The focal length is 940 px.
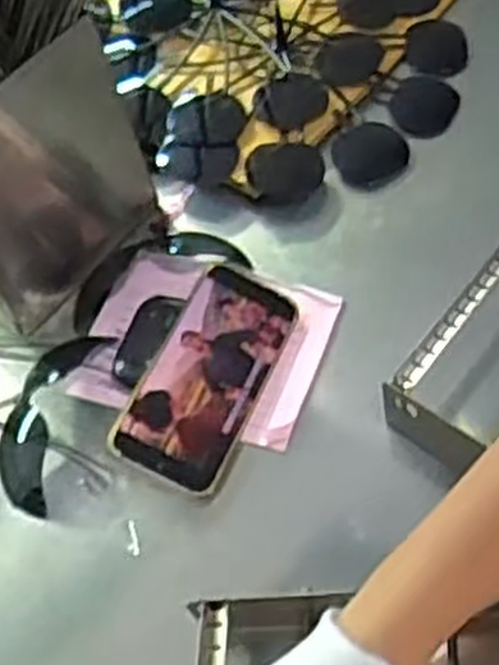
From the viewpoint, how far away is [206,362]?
66.7 cm

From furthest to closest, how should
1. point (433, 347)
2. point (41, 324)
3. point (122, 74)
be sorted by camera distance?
point (122, 74), point (41, 324), point (433, 347)

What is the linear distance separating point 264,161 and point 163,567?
0.326m

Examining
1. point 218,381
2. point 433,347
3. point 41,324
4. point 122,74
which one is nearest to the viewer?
point 433,347

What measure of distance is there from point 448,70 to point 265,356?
12.93 inches

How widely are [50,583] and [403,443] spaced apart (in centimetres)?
24.2

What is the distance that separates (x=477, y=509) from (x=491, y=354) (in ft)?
1.002

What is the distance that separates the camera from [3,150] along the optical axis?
30.03 inches

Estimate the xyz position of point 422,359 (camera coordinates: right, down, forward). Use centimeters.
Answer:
(11.1, 1.8, 59.4)

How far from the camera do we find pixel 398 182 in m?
0.754

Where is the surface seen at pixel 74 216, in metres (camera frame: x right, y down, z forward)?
(-0.133, -0.091, 0.750)

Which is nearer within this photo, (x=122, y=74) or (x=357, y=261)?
(x=357, y=261)

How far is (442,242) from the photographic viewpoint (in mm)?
725

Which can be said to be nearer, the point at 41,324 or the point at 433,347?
the point at 433,347

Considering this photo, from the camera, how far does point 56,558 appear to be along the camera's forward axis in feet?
2.096

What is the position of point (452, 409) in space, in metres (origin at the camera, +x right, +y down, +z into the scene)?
(0.152, 0.058, 0.696)

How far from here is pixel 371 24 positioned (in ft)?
2.728

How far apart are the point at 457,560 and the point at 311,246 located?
370 mm

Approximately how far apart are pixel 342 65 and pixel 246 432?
1.130 ft

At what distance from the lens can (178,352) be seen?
655mm

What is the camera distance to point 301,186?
75.9 centimetres

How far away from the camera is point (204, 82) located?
81.3cm

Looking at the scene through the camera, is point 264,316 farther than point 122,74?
No
